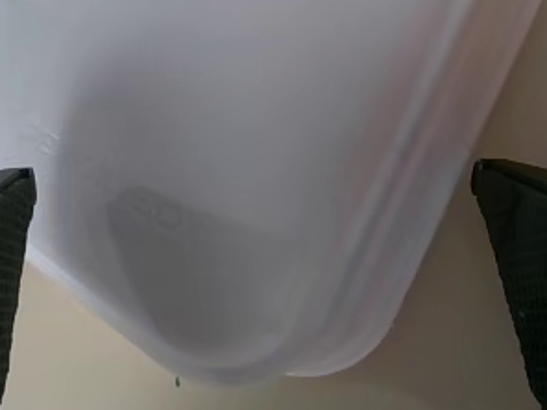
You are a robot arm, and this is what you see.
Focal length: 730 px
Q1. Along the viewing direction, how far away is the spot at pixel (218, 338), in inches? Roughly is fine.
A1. 4 in

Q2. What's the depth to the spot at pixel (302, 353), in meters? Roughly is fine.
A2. 0.09 m

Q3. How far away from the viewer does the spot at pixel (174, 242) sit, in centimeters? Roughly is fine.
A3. 10 cm

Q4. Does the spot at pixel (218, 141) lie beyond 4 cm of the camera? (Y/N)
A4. Y

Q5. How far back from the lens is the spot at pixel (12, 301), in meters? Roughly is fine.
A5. 0.09 m

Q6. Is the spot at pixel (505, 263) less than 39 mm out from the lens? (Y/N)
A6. N

